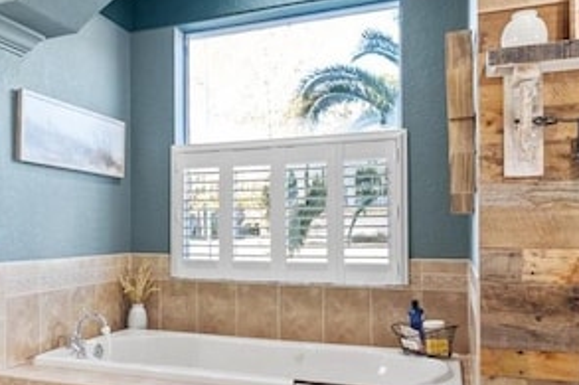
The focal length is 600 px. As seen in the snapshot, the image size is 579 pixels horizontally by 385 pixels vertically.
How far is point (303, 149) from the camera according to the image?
3522mm

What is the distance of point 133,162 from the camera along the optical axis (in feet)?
12.8

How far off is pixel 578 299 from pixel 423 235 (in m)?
1.39

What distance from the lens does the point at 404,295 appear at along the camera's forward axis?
336cm

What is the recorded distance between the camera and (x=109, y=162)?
3.62m

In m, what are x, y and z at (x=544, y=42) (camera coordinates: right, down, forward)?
(0.72, -0.42, 1.96)

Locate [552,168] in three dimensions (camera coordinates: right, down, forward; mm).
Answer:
(791, -60, 2046)

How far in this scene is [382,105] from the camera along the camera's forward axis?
3.64 meters

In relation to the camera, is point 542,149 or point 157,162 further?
point 157,162

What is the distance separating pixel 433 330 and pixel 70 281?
1.93m

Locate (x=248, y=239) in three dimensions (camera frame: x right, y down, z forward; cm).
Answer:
(-26, 29, 358)

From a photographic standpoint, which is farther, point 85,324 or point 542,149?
point 85,324

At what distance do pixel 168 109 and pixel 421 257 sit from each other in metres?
1.79

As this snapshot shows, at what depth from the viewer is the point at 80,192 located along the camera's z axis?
3323 mm

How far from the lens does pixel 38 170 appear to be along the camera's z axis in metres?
2.98

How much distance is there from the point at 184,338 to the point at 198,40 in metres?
1.93

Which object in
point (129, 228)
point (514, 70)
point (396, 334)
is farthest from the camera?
point (129, 228)

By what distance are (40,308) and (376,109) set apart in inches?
85.7

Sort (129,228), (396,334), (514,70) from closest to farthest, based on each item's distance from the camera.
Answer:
(514,70), (396,334), (129,228)

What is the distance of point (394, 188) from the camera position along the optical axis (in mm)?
3384

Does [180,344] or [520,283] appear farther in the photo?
[180,344]

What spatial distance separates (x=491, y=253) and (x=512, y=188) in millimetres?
216

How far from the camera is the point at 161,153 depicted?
3851mm
